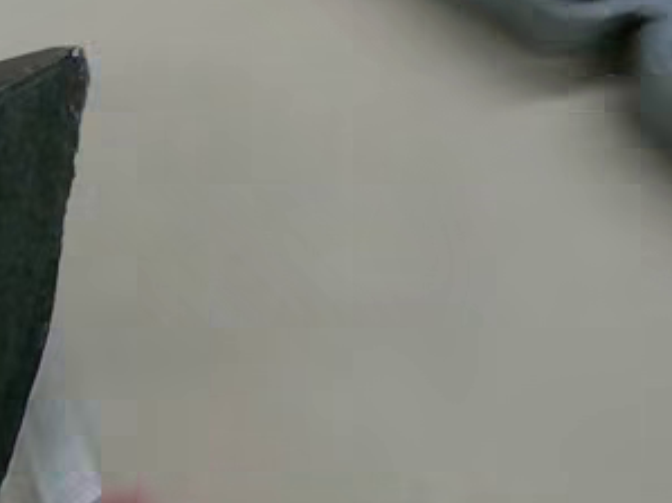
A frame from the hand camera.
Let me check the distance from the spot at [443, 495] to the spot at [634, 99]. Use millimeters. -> 113 millimeters.
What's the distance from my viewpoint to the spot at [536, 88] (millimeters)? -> 207 millimeters.
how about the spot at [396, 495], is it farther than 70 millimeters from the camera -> Yes.
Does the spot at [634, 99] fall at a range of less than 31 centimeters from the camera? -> Yes.
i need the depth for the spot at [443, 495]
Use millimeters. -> 153 millimeters.
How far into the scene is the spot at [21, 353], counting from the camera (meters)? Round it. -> 0.08 meters.
